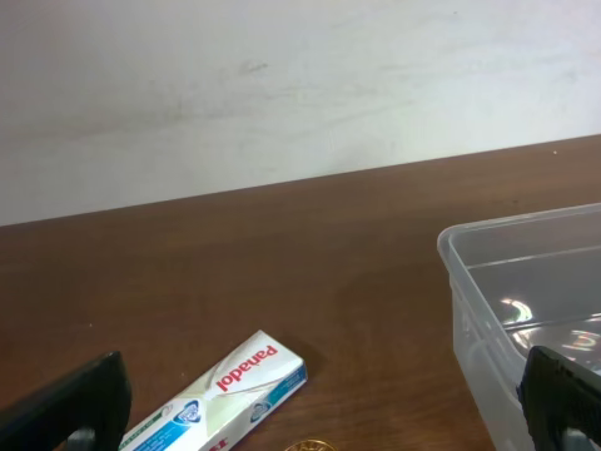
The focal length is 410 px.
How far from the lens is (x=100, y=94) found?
56.1 centimetres

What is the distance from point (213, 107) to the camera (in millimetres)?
572

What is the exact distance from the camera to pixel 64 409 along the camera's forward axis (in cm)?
7.6

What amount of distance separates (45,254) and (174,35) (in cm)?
32.6

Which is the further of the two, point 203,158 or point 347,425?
point 203,158

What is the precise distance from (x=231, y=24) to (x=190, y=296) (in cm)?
34.5

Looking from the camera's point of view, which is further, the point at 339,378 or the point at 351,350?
the point at 351,350

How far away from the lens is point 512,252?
0.27 m

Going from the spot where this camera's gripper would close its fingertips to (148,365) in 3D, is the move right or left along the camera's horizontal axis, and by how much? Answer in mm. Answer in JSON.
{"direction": "left", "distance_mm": 130}

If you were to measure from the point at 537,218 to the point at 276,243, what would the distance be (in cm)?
28.8

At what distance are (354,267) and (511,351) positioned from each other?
23.5 cm

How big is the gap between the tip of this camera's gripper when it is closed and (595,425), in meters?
0.05

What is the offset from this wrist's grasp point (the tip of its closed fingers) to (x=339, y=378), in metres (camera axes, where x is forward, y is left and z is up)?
(0.200, -0.023, -0.078)

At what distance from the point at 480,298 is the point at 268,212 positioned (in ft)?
1.22

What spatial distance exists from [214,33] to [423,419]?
0.50 meters

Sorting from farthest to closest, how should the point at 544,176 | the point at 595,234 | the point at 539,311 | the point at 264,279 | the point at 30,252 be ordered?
the point at 30,252, the point at 544,176, the point at 264,279, the point at 539,311, the point at 595,234

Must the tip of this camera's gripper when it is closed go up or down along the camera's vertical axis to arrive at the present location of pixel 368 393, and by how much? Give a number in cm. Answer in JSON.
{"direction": "down", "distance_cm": 8.4}

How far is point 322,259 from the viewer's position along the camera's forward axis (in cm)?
43.3

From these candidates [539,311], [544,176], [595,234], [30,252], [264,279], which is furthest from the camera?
[30,252]

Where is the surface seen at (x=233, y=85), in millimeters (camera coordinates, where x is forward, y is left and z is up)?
(559, 90, 189)

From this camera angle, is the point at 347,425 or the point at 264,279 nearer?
the point at 347,425

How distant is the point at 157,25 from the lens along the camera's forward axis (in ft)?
1.72

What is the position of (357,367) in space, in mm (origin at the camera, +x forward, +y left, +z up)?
(301, -43, -106)

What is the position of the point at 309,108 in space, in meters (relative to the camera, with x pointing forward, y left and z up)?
(0.576, -0.014, 0.165)

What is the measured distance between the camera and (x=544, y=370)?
83mm

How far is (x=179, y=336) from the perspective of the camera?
0.37 meters

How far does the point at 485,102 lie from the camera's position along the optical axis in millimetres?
575
